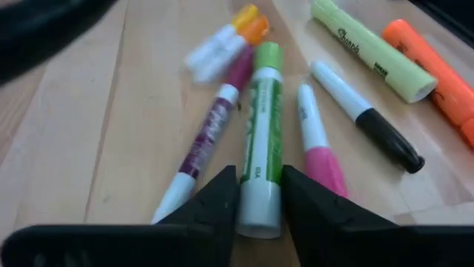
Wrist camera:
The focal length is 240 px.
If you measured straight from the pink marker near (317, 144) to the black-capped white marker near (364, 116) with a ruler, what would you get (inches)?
Somewhere around 1.5 inches.

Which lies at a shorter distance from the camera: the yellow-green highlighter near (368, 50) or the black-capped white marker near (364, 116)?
The black-capped white marker is closer to the camera.

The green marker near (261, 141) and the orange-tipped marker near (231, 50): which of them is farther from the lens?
The orange-tipped marker is further away.

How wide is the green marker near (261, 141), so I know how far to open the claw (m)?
0.017 metres

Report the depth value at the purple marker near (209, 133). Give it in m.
Estimated at 0.122 metres.

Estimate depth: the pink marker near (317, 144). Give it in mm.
Close to 114 millimetres.

